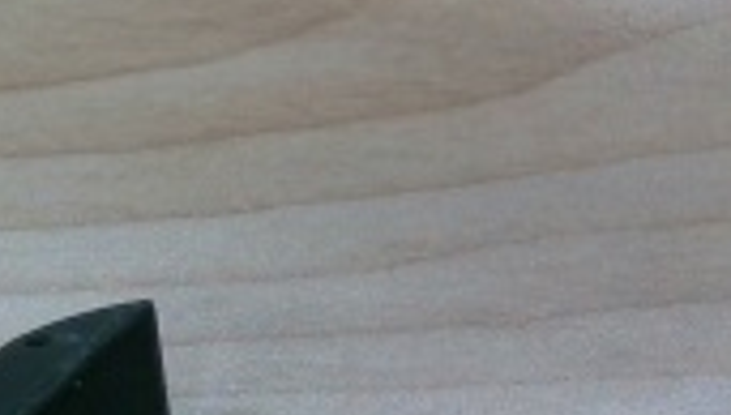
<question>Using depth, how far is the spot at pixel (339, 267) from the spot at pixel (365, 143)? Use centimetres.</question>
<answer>1.7</answer>
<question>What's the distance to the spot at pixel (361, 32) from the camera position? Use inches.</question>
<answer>4.9</answer>
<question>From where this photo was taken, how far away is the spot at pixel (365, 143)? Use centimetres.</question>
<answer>11.6</answer>
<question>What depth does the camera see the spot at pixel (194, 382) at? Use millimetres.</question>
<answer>104</answer>
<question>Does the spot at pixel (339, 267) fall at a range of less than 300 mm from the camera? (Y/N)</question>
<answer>Y</answer>
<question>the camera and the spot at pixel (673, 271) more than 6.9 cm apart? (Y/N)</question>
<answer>Y</answer>
